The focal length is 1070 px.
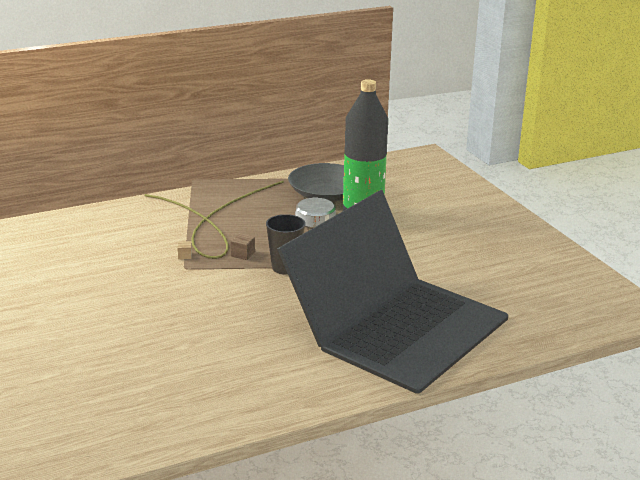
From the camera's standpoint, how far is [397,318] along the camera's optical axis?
6.334 feet

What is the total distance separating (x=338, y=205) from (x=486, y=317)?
542 mm

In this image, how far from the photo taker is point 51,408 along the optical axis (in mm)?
1699

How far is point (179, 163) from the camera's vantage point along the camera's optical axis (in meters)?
2.70

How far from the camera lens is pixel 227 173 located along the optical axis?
2.78 metres

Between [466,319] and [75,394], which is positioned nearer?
[75,394]

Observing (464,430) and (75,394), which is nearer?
(75,394)

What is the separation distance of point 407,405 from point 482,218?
69.2 centimetres

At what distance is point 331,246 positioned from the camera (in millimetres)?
1912

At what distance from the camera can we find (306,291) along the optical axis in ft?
6.06

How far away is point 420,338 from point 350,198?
0.47 meters

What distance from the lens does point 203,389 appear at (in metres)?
1.75

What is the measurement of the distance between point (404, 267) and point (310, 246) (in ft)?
0.81

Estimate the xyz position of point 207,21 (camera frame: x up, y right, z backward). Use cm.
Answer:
(94.1, -48.5, -461.2)

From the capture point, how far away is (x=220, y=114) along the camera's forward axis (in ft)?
8.84

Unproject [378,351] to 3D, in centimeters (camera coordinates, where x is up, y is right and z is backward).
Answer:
(-19.1, 10.0, -183.6)

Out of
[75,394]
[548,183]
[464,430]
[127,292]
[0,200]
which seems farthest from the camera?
[548,183]
